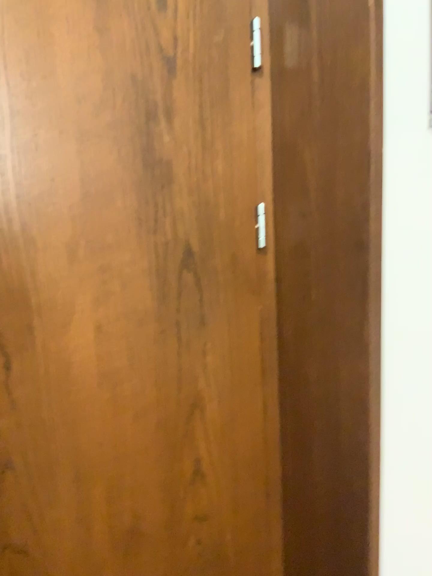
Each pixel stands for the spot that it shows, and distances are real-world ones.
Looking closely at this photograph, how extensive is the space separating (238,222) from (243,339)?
240mm

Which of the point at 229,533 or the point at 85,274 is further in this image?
the point at 229,533

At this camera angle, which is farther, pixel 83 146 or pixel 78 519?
pixel 78 519

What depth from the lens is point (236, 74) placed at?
3.02 feet

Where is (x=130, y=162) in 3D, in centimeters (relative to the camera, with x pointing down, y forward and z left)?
(-21, 86, 15)

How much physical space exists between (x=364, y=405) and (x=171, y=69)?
68 centimetres

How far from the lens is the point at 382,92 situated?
2.39 ft

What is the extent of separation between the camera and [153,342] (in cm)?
92

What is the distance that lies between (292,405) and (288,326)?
172mm

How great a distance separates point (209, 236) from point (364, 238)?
306mm

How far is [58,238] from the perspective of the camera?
32.5 inches

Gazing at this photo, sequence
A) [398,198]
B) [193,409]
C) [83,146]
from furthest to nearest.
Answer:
[193,409] → [83,146] → [398,198]

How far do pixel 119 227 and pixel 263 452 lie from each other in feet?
1.88

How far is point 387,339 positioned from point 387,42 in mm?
465

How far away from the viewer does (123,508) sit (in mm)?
932

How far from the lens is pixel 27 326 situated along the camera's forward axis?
83 centimetres

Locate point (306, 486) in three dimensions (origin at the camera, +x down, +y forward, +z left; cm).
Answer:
(43, 102, -19)

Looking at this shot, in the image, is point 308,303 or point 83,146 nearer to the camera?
point 83,146

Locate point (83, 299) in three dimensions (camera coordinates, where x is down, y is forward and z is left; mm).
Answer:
(31, 856, 235)

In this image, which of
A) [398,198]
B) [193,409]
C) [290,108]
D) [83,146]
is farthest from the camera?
[193,409]

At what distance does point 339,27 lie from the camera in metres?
0.76

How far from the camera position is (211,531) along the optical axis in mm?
1021

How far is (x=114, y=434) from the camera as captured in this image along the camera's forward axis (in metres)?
0.91
